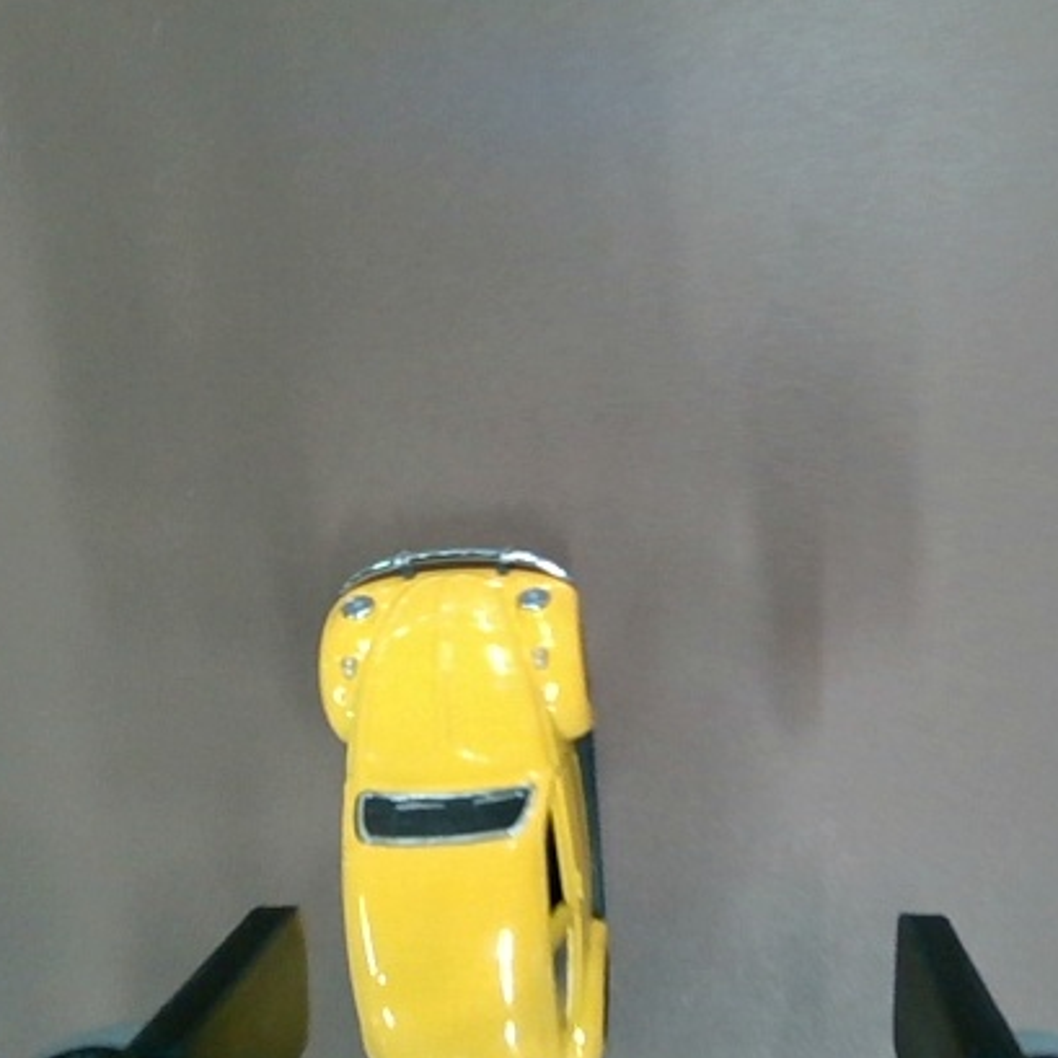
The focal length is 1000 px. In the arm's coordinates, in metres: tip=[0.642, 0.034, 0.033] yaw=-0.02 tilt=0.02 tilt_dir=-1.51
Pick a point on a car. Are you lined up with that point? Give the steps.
Car: at (472, 836)
Spot straight below the gripper: (619, 851)
Offset right in the image: about -0.020 m
Offset up in the image: about 0.020 m
Image right, in the arm's axes = (cos(yaw), sin(yaw)) = (cos(-0.02), sin(-0.02)) = (1.000, -0.020)
Image up, in the arm's axes = (-sin(yaw), cos(yaw)) = (0.020, 1.000)
Move = offset right * image right + offset up * image up = -0.020 * (1.000, -0.020) + 0.020 * (0.020, 1.000) = (-0.020, 0.020) m
Target = tip + move = (0.642, 0.034) + (-0.020, 0.020) = (0.622, 0.054) m
Distance to move = sqrt((-0.020)^2 + 0.020^2) = 0.028 m
Lined up (within 0.02 m)? 0.028 >= 0.02, so no
